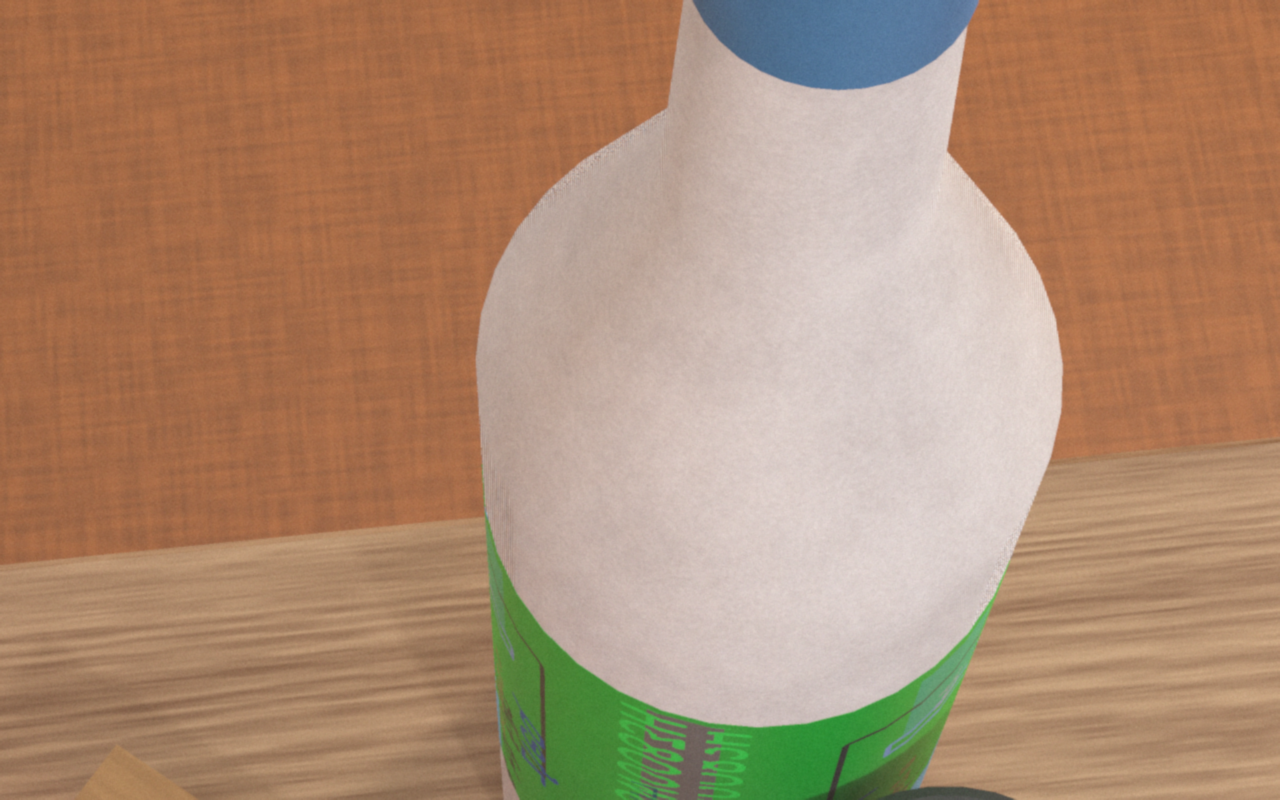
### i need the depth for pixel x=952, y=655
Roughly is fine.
41 centimetres

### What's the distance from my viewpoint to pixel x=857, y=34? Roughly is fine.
28 centimetres

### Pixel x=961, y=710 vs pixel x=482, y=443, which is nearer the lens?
pixel x=482, y=443

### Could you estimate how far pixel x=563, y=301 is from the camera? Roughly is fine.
36 centimetres

